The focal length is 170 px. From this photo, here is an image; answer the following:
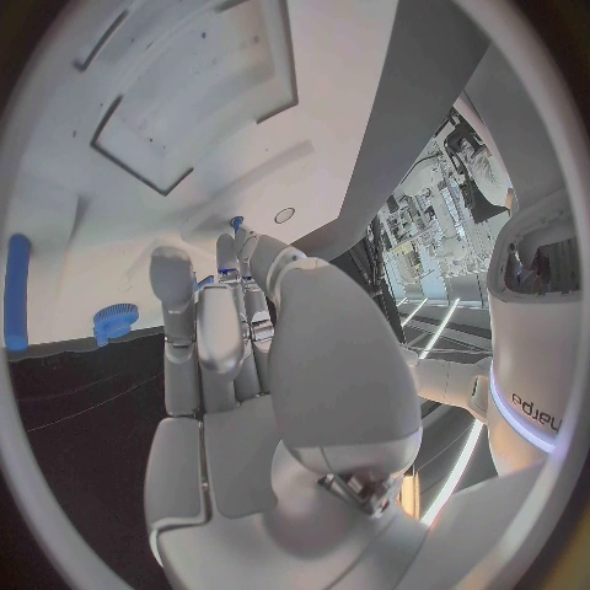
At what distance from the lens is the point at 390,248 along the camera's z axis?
3.073 m

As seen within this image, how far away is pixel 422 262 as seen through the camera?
286.4 cm

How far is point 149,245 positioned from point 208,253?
0.062 meters

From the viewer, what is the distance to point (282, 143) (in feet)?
0.278

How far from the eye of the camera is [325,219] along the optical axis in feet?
0.777

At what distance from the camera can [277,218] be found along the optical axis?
16.0cm

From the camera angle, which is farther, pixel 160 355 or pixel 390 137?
pixel 160 355

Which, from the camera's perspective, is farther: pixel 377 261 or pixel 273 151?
pixel 377 261

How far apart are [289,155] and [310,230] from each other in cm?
15.7

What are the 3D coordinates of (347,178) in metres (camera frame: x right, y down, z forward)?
(0.063, -0.101, 0.158)

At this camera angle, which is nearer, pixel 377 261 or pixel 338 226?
pixel 338 226

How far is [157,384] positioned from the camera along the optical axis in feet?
2.072

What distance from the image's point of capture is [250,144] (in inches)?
2.93

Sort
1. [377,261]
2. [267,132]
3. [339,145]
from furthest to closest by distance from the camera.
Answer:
[377,261] > [339,145] > [267,132]

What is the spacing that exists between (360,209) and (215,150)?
10.89 inches

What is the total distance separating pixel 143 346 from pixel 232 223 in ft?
2.914

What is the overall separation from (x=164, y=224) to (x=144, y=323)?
0.236m

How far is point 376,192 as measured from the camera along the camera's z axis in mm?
232

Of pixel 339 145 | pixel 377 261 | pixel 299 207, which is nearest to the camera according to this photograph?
pixel 339 145

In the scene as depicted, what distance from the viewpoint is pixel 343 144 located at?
10.6 centimetres

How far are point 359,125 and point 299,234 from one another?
5.98 inches

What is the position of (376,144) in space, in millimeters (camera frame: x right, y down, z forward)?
(83, -114, 120)

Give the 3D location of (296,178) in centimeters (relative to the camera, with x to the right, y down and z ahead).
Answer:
(0.6, -7.6, 12.3)
